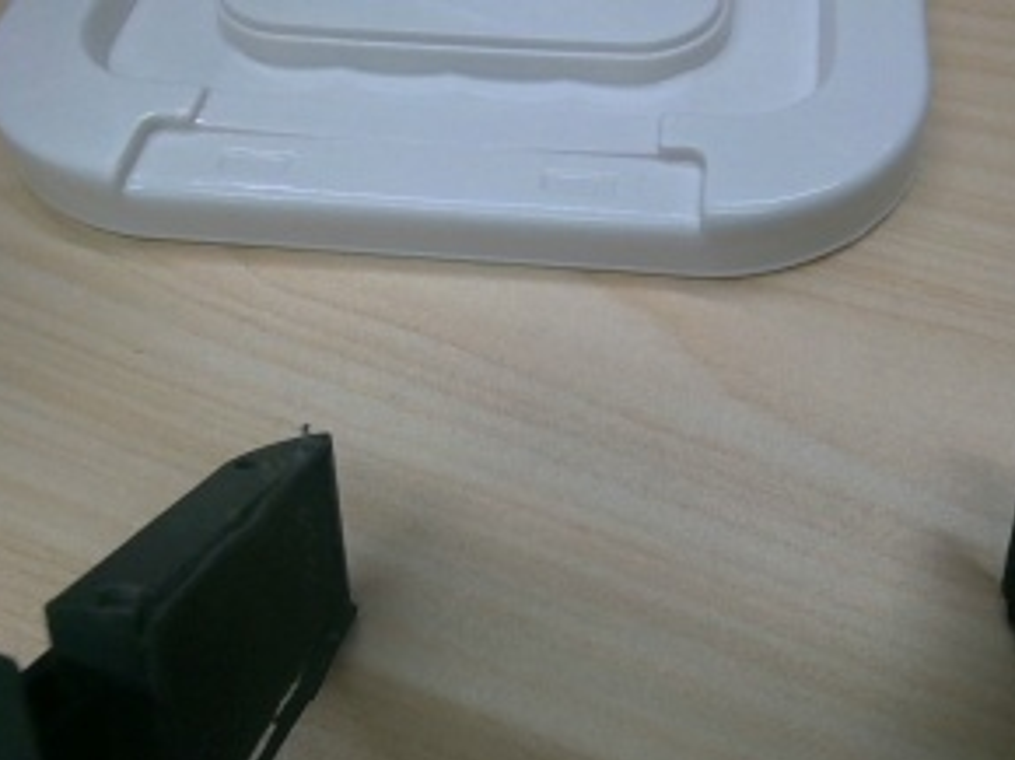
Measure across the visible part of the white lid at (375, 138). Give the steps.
True size ≈ 14.7 cm
Endpoints: (8, 138), (915, 138)
Apparent size = 915 - 8 = 907 px
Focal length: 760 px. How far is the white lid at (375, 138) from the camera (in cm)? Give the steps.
Depth = focal length × true size / apparent size = 760 × 14.7 / 907 = 12.3 cm
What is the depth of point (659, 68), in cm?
13.5
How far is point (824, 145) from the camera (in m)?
0.121
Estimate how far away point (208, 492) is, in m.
0.070
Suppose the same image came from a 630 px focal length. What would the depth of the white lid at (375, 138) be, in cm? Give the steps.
Depth = focal length × true size / apparent size = 630 × 14.7 / 907 = 10.2 cm
